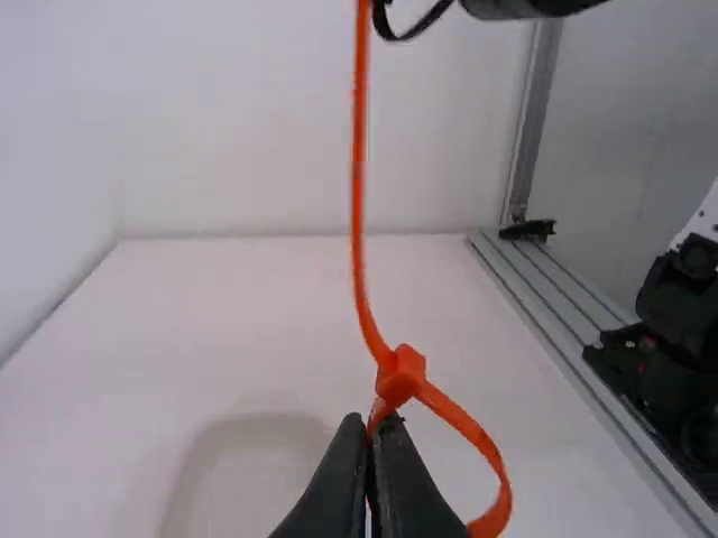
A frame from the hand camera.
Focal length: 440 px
Pixel column 144, row 240 vs pixel column 130, row 305: is the first one nearer the camera? True or false? Answer: false
Which one is farther, camera-wise: pixel column 61, row 230 or pixel column 21, row 249? Answer: pixel column 61, row 230
How far does the camera sit from pixel column 184, row 448? Measure in centimetres. No need to be exact. Number only. Answer: 41
Next: pixel column 670, row 518 or pixel column 442, row 369, which is closer to the camera? Answer: pixel column 670, row 518
How much distance lies between pixel column 21, row 249 and pixel column 61, row 230, point to point? Measure in centimetres. No need to be exact. Number only. Answer: 10
